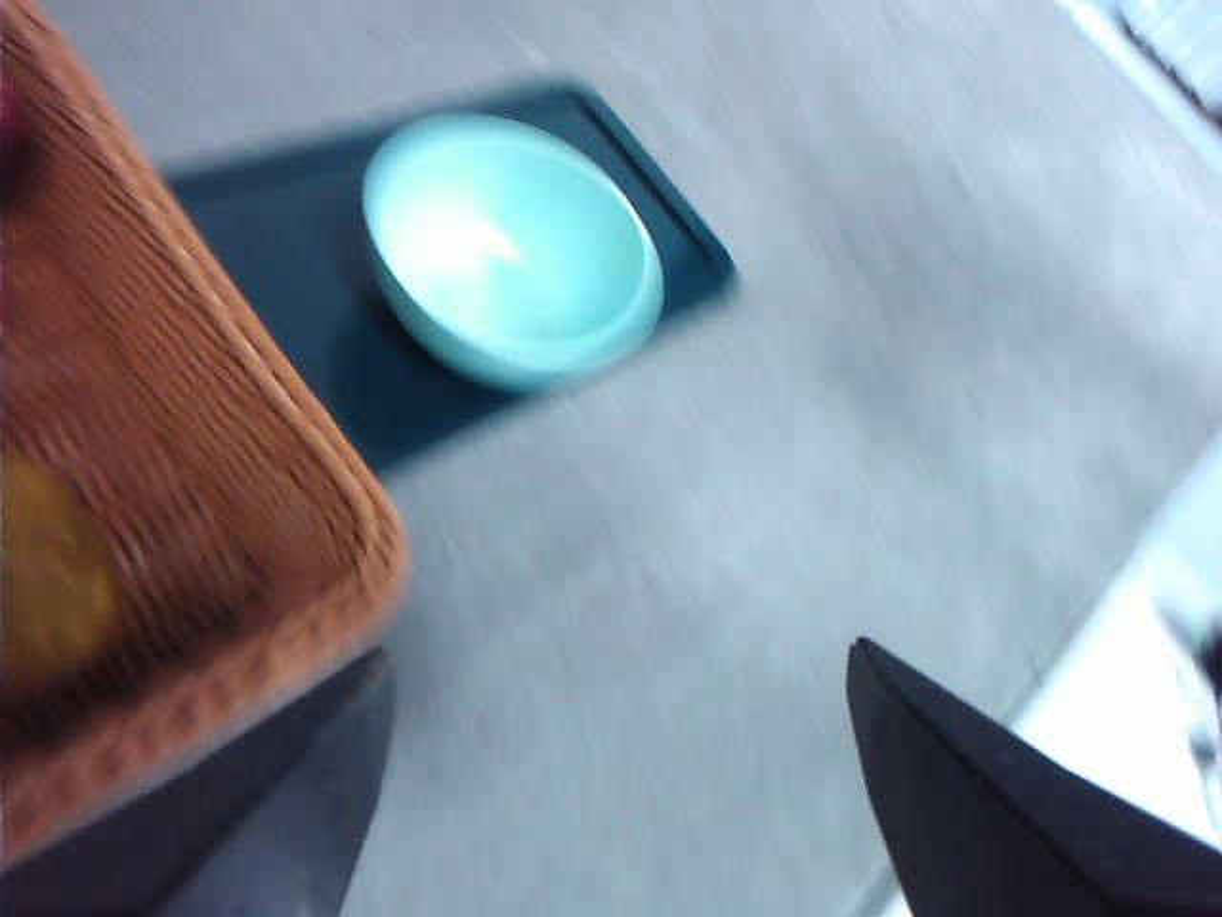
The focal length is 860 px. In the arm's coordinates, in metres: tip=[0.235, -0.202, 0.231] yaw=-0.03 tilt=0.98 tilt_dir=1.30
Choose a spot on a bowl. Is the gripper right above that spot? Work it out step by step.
Bowl: at (516, 258)
Spot straight below the gripper: (418, 878)
Error right in the picture: about 0.009 m
Error up in the picture: about 0.266 m
Picture right, in the arm's axes = (cos(yaw), sin(yaw)) = (cos(-0.03), sin(-0.03)) = (1.000, -0.030)
Picture up, in the arm's axes = (-sin(yaw), cos(yaw)) = (0.030, 1.000)
Move = error right * picture right + error up * picture up = 0.009 * (1.000, -0.030) + 0.266 * (0.030, 1.000) = (0.017, 0.266) m
New position = tip + move = (0.235, -0.202) + (0.017, 0.266) = (0.252, 0.064) m
Distance to move = sqrt(0.017^2 + 0.266^2) = 0.267 m
Lined up (within 0.02 m)? 0.267 >= 0.02, so no
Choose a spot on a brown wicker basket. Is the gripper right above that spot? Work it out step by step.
Brown wicker basket: at (256, 535)
Spot straight below the gripper: (418, 878)
Error right in the picture: about -0.072 m
Error up in the picture: about 0.101 m
Picture right, in the arm's axes = (cos(yaw), sin(yaw)) = (cos(-0.03), sin(-0.03)) = (1.000, -0.030)
Picture up, in the arm's axes = (-sin(yaw), cos(yaw)) = (0.030, 1.000)
Move = error right * picture right + error up * picture up = -0.072 * (1.000, -0.030) + 0.101 * (0.030, 1.000) = (-0.069, 0.103) m
New position = tip + move = (0.235, -0.202) + (-0.069, 0.103) = (0.166, -0.099) m
Distance to move = sqrt((-0.069)^2 + 0.103^2) = 0.124 m
Lined up (within 0.02 m)? 0.124 >= 0.02, so no
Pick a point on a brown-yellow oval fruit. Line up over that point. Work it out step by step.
Brown-yellow oval fruit: at (58, 587)
Spot straight below the gripper: (418, 878)
Error right in the picture: about -0.114 m
Error up in the picture: about 0.060 m
Picture right, in the arm's axes = (cos(yaw), sin(yaw)) = (cos(-0.03), sin(-0.03)) = (1.000, -0.030)
Picture up, in the arm's axes = (-sin(yaw), cos(yaw)) = (0.030, 1.000)
Move = error right * picture right + error up * picture up = -0.114 * (1.000, -0.030) + 0.060 * (0.030, 1.000) = (-0.112, 0.063) m
New position = tip + move = (0.235, -0.202) + (-0.112, 0.063) = (0.123, -0.139) m
Distance to move = sqrt((-0.112)^2 + 0.063^2) = 0.129 m
Lined up before the move (within 0.02 m)? 0.129 >= 0.02, so no
